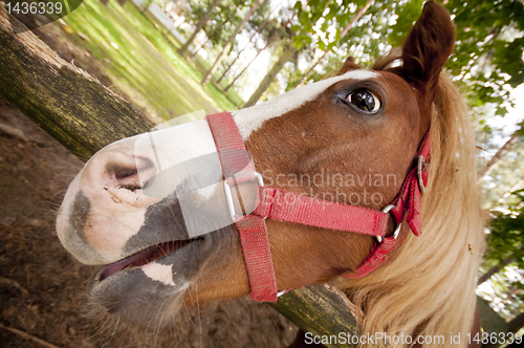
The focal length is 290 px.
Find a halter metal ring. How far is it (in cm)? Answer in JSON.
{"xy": [231, 194], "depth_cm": 32.9}
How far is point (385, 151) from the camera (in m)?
0.400
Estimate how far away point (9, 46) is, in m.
0.479
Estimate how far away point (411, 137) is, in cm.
42.7
